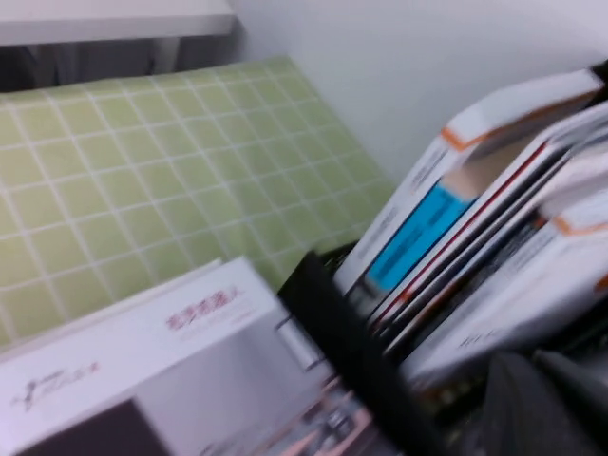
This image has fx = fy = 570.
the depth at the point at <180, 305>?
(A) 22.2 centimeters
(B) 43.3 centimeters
B

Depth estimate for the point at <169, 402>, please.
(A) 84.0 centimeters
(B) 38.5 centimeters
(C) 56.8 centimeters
B

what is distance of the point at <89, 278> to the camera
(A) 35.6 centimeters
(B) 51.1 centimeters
B

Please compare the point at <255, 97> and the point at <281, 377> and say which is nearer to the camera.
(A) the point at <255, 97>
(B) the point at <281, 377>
B

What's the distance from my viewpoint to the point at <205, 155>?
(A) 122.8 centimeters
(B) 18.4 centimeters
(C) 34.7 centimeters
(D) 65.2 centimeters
D

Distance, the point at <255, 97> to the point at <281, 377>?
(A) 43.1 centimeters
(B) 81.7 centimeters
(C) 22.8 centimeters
A

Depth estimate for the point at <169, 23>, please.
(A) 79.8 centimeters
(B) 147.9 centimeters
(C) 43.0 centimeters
A

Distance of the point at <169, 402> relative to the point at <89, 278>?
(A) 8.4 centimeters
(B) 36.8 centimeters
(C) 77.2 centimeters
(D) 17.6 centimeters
D

